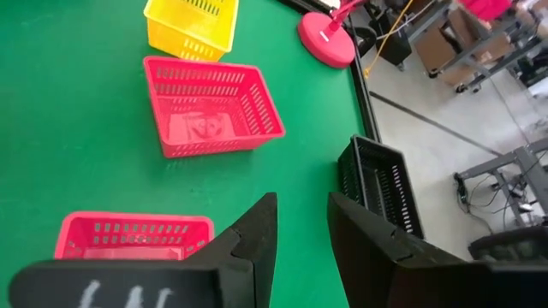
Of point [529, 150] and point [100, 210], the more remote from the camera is point [529, 150].
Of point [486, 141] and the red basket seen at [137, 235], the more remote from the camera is point [486, 141].
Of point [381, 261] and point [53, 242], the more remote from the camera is point [53, 242].
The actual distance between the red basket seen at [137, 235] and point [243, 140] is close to 150mm.
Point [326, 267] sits 362mm from the camera.
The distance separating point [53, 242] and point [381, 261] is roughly 278mm.
